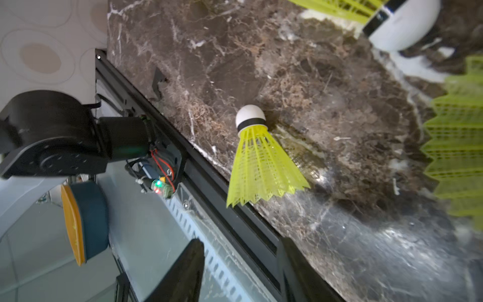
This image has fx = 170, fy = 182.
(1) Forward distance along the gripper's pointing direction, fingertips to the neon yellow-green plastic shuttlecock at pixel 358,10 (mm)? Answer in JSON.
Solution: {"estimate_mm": 68}
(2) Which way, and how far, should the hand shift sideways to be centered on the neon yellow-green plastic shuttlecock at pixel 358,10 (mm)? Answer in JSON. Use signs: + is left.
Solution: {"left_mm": -72}
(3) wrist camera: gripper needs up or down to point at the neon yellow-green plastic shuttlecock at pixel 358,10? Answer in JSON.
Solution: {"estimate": "up"}
